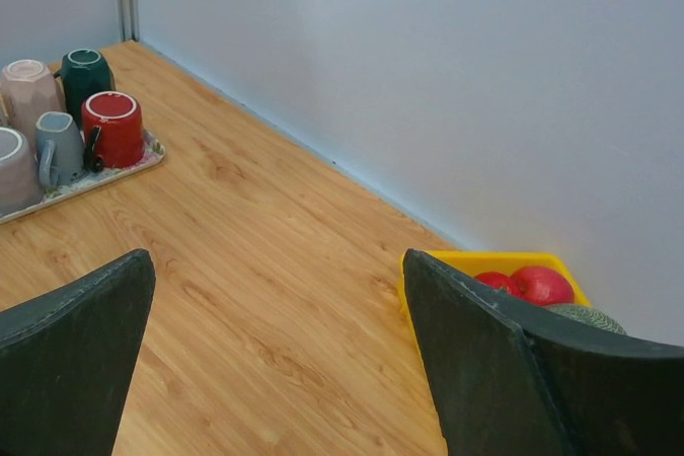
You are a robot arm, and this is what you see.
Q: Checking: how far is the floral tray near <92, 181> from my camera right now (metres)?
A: 0.637 metres or so.
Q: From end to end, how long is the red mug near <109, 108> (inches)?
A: Probably 4.4 inches.
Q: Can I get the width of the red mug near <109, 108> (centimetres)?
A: Best guess: 8.0 centimetres.
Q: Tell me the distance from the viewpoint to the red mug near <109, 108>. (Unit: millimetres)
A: Somewhere near 629 millimetres.
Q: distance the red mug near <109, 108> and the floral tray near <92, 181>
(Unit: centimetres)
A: That's roughly 10.9 centimetres.
